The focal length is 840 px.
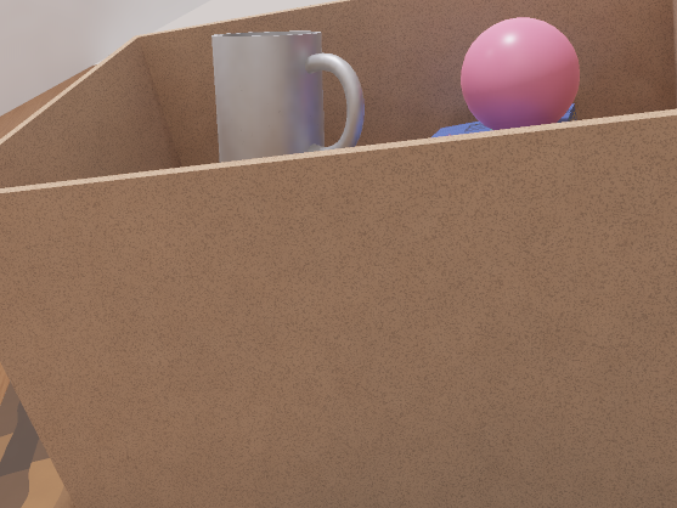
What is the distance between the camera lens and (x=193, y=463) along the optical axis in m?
0.468

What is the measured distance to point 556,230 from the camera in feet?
1.124

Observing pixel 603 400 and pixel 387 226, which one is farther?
pixel 603 400

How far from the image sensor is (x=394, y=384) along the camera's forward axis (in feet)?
1.331

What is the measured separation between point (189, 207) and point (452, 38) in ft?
0.890

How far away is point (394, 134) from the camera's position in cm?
61.4

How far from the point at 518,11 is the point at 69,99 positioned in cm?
29.7

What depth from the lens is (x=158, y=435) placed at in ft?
1.516

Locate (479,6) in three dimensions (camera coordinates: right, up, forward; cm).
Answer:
(9.4, 16.4, 55.1)

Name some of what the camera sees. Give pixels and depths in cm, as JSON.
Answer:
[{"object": "mug", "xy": [278, 95], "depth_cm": 48.0}, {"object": "ball", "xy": [520, 74], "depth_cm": 44.7}]

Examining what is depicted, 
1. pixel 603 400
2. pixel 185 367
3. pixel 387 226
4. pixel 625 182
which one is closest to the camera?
pixel 625 182

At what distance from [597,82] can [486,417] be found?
27.1 centimetres

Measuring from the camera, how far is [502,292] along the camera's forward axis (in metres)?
0.364

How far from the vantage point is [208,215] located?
375mm

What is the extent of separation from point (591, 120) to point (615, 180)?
26 mm

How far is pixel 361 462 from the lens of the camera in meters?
0.439

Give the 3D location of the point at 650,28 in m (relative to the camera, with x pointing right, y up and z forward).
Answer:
(0.201, 0.145, 0.536)
